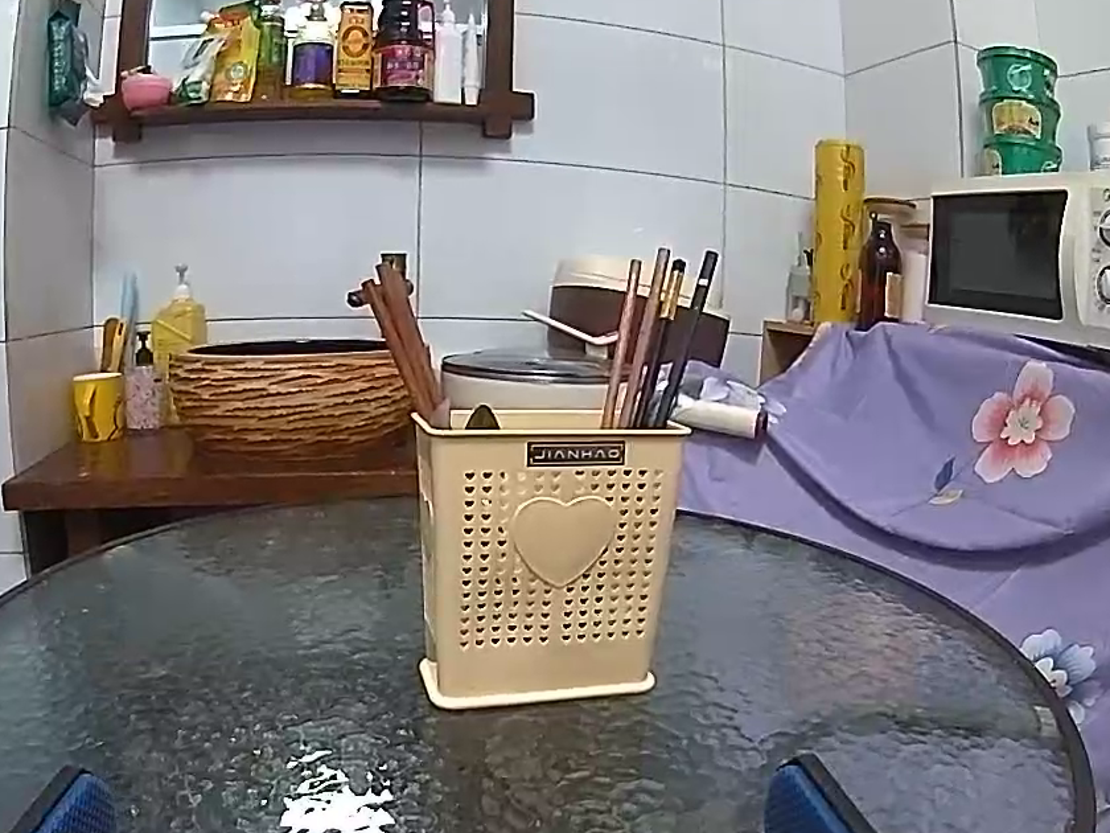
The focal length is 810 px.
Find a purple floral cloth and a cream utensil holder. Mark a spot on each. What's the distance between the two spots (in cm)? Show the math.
Purple floral cloth: pixel (1105, 505), depth ≈ 65.3 cm
Cream utensil holder: pixel (551, 565), depth ≈ 42.7 cm
Offset in the image plane ≈ 65.4 cm
Depth offset = 65.3 - 42.7 = 22.6 cm
Total distance = sqrt(offset in the image plane^2 + depth offset^2) = sqrt(65.4^2 + 22.6^2) = 69.2 cm
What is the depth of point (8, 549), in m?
1.044
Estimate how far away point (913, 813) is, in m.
0.333
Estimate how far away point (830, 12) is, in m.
1.323
